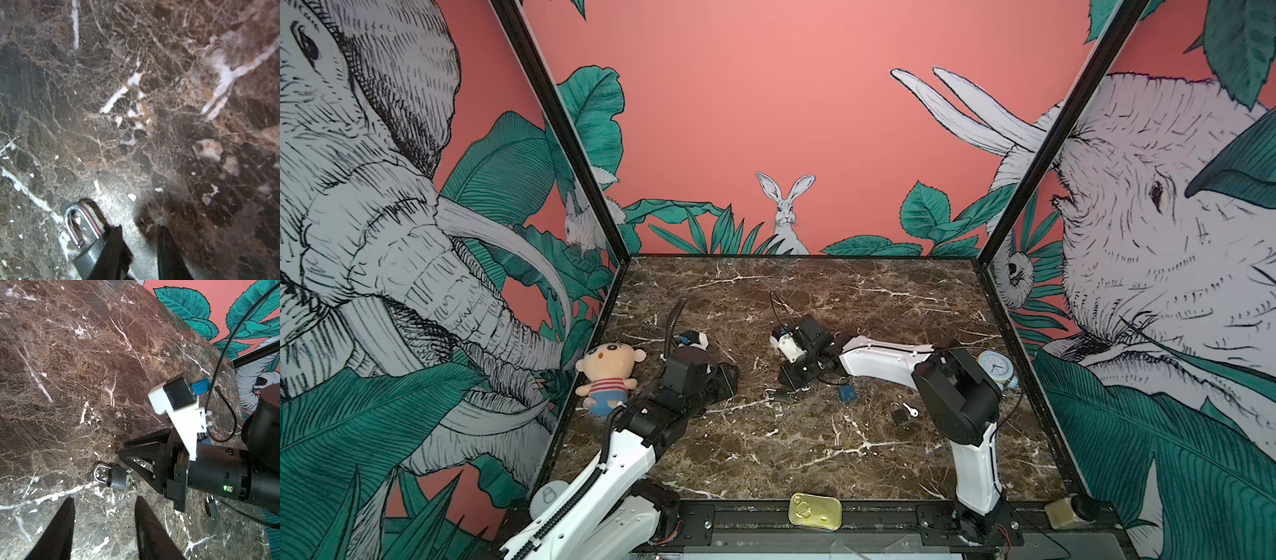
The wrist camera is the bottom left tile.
The grey padlock seen at x=113, y=477 is how far from the camera?
(A) 455 mm
(B) 831 mm
(C) 136 mm
(D) 249 mm
Answer: D
between the key seen at x=130, y=481 and the spot at x=52, y=387 which is further from camera
(A) the key seen at x=130, y=481
(B) the spot at x=52, y=387
Answer: A
Which of the spot at x=142, y=301 and the marble table seen at x=4, y=401 is at the front, depth-wise?
(A) the spot at x=142, y=301
(B) the marble table seen at x=4, y=401
Answer: B
What is the distance between the camera and the spot at x=157, y=421?
(A) 211 mm
(B) 370 mm
Answer: B
Which sits closer to the camera, the spot at x=214, y=504 or the spot at x=115, y=474, in this frame?
(A) the spot at x=214, y=504
(B) the spot at x=115, y=474
Answer: B
Find which of the spot at x=138, y=399 and the spot at x=207, y=308 lies farther from the camera.
(A) the spot at x=207, y=308
(B) the spot at x=138, y=399
Answer: A
What is the true 3D distance from the spot at x=207, y=308 to the grey padlock seen at x=113, y=477?
(A) 619 mm
(B) 405 mm
(C) 945 mm
Answer: A
